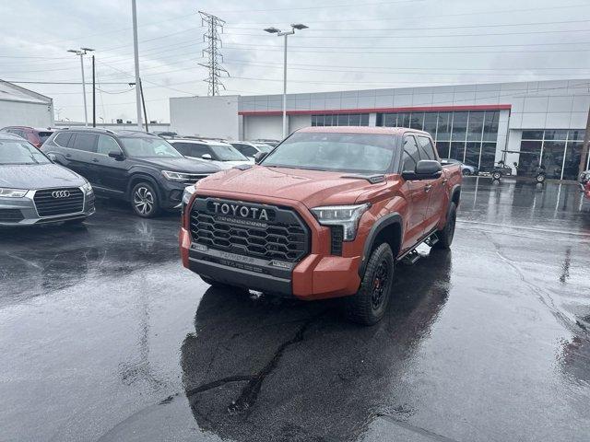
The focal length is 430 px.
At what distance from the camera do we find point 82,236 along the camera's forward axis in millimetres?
7789

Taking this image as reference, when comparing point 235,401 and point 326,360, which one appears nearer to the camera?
point 235,401

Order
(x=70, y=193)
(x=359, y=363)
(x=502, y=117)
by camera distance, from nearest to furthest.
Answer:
(x=359, y=363) < (x=70, y=193) < (x=502, y=117)

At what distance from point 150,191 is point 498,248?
7.26 m

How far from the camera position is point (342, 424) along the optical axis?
290 cm

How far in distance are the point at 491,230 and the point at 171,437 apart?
920cm

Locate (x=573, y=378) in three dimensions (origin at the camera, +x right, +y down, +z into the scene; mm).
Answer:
(2327, 1319, 3617)

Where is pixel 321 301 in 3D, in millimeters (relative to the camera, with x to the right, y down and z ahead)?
(302, 927, 4984)

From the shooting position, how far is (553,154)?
30.7 m

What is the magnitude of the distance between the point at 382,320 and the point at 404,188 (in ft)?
4.92

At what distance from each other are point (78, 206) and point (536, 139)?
32.0 m

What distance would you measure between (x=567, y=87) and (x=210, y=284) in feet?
109

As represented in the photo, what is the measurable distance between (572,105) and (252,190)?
33333 mm

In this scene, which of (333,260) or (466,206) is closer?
(333,260)

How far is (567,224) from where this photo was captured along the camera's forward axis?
38.1 ft

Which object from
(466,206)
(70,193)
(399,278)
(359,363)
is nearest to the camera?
(359,363)

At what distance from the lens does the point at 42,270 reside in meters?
5.80

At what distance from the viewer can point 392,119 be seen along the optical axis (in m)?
37.6

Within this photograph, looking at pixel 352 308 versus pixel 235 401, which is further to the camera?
pixel 352 308

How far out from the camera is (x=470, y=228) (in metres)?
10.2

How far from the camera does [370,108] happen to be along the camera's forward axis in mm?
37688

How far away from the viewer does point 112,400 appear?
3043 millimetres

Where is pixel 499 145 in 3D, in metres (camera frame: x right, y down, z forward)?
(15.37, -5.65, 32.62)
